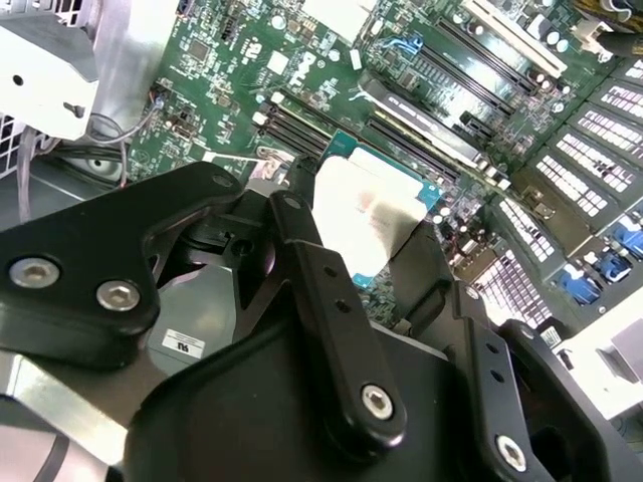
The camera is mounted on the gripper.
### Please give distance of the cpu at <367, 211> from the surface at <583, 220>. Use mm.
It's about 176 mm.

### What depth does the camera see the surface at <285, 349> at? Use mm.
Close to 75 mm.

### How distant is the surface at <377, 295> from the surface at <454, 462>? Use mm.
Around 334 mm, point to point.

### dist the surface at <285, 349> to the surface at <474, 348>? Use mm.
Close to 45 mm.

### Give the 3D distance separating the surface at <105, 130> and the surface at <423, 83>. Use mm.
Just about 262 mm.

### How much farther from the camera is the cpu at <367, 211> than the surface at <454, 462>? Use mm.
Roughly 74 mm.

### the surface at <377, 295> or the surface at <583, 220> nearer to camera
The surface at <583, 220> is in front.

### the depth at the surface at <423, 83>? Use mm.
The depth is 289 mm.

